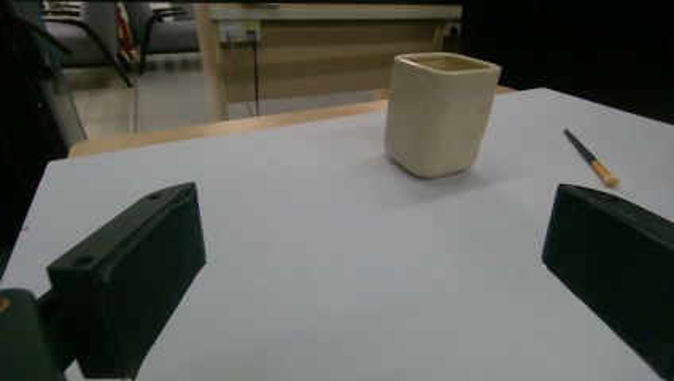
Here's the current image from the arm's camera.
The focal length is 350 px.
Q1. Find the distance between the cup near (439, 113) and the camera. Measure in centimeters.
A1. The camera is 30.6cm from the cup near (439, 113).

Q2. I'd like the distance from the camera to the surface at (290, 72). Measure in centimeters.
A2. 163.0cm, roughly.

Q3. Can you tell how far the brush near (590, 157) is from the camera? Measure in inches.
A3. 15.6in from the camera.

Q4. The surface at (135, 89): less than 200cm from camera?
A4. no

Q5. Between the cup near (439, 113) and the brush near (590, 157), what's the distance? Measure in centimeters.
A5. It comes to 22.5cm.

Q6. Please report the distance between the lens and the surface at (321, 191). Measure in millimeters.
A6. Roughly 326mm from the viewpoint.

